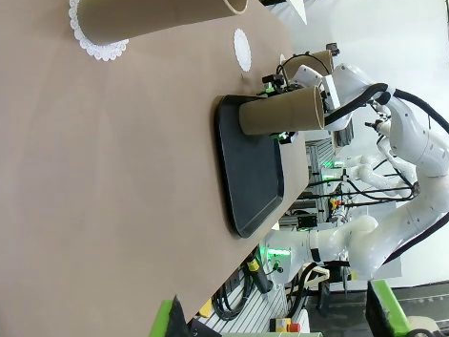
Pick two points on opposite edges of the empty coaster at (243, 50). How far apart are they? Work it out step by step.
Actual span: about 10.1 cm
Opposite edges: (238, 28), (246, 72)
Apparent span = sqrt((246 - 238)^2 + (72 - 28)^2) = 45 px
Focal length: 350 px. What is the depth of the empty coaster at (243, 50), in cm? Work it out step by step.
Distance = focal length * actual span / apparent span = 350 * 10.1 / 45 = 78.6 cm
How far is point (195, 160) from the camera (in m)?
0.510
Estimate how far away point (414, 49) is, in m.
3.415
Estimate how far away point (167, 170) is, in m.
0.433
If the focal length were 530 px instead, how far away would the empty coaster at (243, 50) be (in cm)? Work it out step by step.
Distance = focal length * actual span / apparent span = 530 * 10.1 / 45 = 119.0 cm
